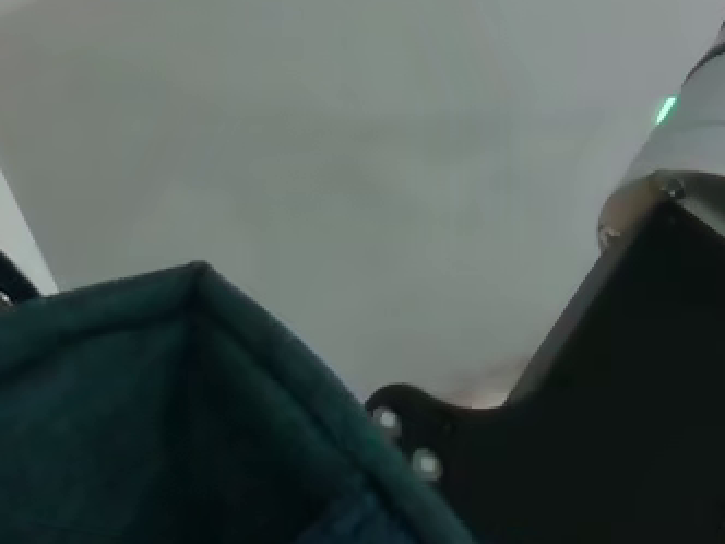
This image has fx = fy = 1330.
<question>At what distance from the camera does the point at (339, 208) appear? Roughly is fine.</question>
<answer>Its depth is about 5 ft.</answer>
<question>how far away is the point at (575, 88) from the camera in this shot
Roughly is fine.</question>
<answer>5 ft, roughly.</answer>
<question>Camera distance of the point at (177, 241)? Roughly is fine.</question>
<answer>Roughly 5 ft.</answer>
<question>Checking: how far is the point at (263, 164) from my camera right now? Roughly is fine.</question>
<answer>Depth: 5 ft.</answer>
